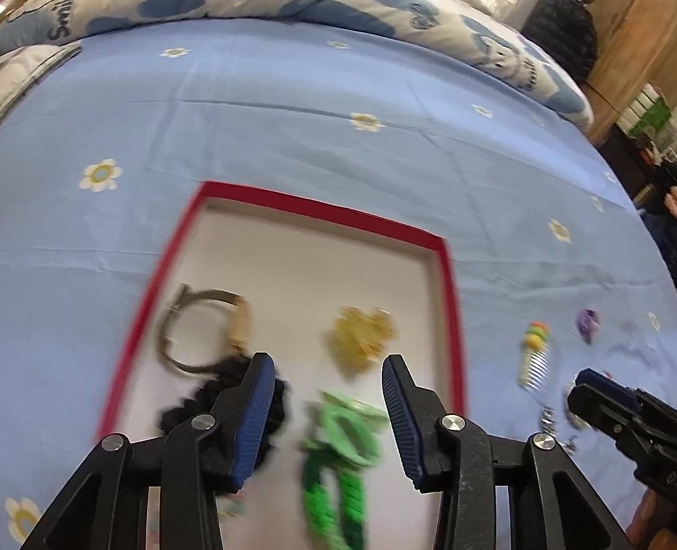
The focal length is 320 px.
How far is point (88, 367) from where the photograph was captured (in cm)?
15.2

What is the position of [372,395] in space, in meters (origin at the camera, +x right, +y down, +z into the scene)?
(0.023, 0.081, 0.201)

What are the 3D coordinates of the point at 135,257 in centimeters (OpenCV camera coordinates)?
(-15.4, -1.4, 20.5)

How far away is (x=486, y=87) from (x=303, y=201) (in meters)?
0.728

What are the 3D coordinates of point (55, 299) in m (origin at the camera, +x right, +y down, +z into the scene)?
(-0.210, 0.016, 0.165)

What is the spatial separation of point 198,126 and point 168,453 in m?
0.332

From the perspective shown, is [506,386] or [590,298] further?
[590,298]

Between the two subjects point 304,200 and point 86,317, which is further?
point 304,200

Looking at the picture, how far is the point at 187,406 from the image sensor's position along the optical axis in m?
0.147

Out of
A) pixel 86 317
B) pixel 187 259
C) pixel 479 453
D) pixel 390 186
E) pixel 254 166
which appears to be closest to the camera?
pixel 479 453

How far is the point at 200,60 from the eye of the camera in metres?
0.380

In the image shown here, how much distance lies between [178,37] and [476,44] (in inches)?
29.03

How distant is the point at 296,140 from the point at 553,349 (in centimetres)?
35.7

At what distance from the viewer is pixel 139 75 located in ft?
1.075

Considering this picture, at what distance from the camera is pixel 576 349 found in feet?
0.930

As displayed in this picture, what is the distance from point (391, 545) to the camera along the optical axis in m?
0.144

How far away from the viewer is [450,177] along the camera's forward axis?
365 mm

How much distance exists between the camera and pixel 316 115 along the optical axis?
0.358 meters

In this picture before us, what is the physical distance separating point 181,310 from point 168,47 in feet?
1.654

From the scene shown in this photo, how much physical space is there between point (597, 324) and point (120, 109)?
0.650 metres

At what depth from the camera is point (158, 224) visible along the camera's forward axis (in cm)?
22.5

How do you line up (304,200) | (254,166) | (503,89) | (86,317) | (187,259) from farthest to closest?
(503,89) → (254,166) → (304,200) → (187,259) → (86,317)

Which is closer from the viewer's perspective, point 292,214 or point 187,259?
point 187,259
